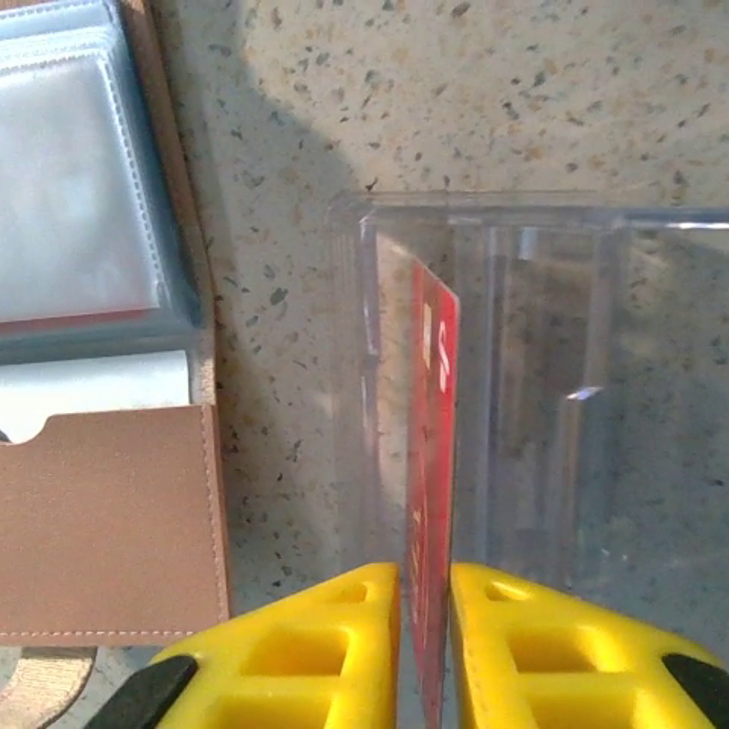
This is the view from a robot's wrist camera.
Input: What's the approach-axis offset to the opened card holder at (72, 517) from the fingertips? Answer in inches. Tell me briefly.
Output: Roughly 1.9 inches ahead of the tips.
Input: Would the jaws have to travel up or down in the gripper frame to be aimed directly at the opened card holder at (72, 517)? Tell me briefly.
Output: It's down.
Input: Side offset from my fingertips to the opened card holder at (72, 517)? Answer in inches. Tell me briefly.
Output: About 3.4 inches to the left.
